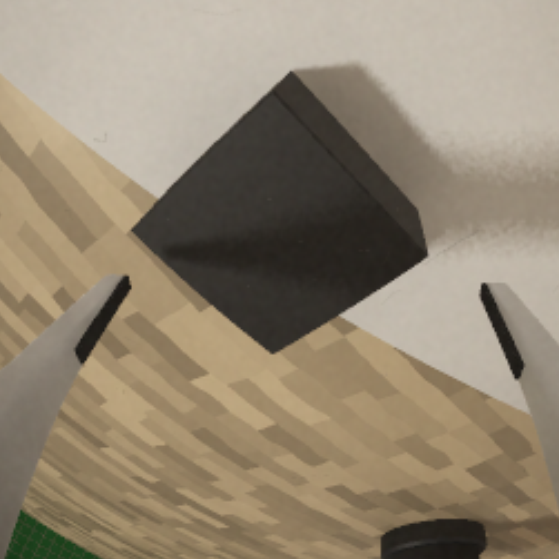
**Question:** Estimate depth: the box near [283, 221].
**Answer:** 0.128 m

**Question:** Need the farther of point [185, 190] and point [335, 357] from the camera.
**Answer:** point [335, 357]

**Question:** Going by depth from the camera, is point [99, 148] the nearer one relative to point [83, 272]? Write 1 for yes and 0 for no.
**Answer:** 1

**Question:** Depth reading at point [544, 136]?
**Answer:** 0.128 m

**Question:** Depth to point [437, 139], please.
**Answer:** 0.136 m

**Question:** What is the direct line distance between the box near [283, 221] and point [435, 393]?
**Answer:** 0.137 m

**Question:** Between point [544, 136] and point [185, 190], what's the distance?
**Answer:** 0.123 m

